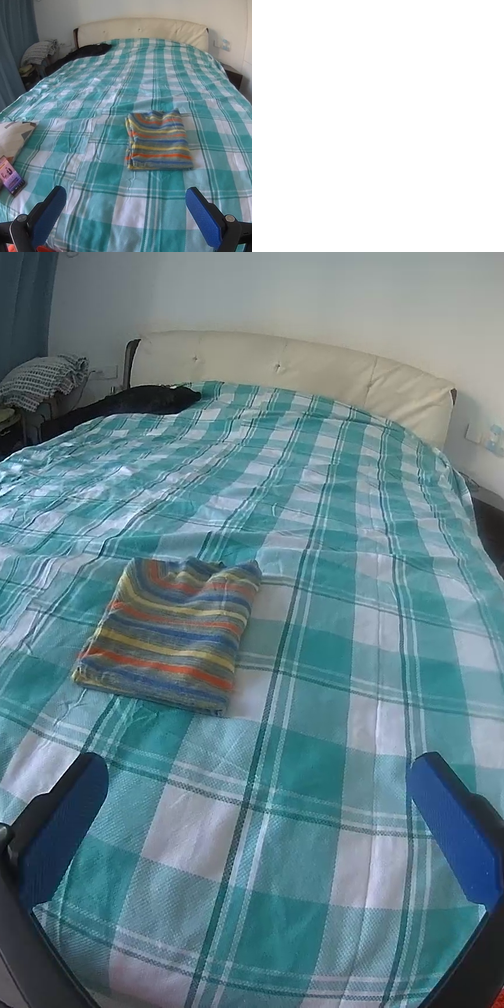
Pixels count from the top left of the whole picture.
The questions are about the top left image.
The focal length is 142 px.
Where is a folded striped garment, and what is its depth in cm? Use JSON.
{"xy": [158, 141], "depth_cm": 43.8}
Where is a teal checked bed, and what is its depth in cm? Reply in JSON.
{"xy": [104, 213], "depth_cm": 31.1}
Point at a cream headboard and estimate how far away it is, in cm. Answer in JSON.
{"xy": [140, 30], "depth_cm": 122.0}
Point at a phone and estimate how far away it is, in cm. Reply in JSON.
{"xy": [9, 174], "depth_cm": 36.5}
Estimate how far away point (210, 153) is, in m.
0.397
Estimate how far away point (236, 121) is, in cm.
48.4
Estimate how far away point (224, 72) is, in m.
1.041
